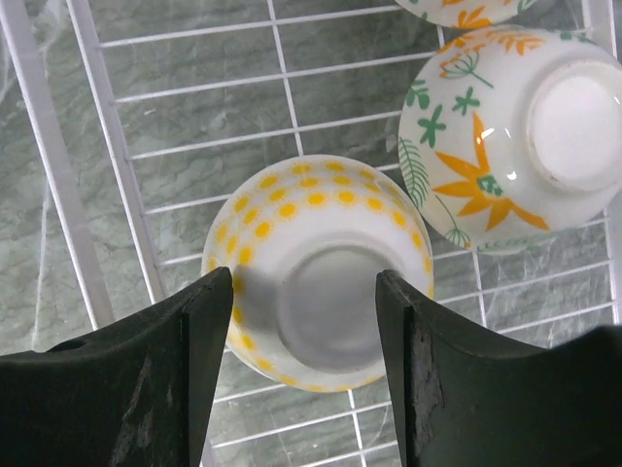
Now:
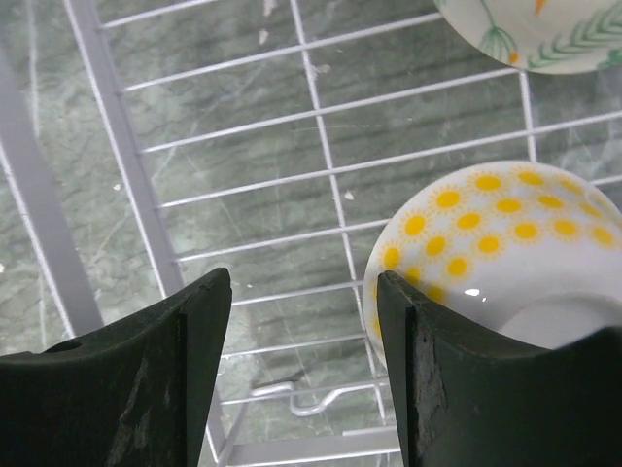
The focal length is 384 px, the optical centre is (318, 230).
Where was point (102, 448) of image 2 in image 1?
on the gripper
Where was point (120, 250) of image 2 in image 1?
hidden
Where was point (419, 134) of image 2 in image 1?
hidden
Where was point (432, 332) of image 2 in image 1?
on the gripper
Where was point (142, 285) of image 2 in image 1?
hidden
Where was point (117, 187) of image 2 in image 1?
hidden
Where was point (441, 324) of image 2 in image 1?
on the gripper
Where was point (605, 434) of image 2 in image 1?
on the gripper
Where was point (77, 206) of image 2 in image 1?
hidden
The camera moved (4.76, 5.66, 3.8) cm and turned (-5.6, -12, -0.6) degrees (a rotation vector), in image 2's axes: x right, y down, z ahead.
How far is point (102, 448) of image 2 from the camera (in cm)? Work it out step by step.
In image 1: it moves with the camera, so can't triangulate
Depth ≈ 6.7 cm
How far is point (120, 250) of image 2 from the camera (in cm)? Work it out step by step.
In image 1: hidden, so can't triangulate
Depth ≈ 23.0 cm
